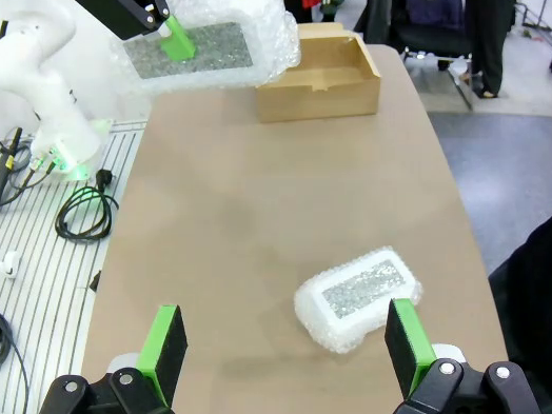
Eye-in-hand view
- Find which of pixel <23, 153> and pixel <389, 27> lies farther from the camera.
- My answer is pixel <389, 27>.
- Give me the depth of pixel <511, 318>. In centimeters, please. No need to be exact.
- It's 62cm away.
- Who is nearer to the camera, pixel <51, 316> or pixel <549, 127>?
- Pixel <51, 316> is closest.
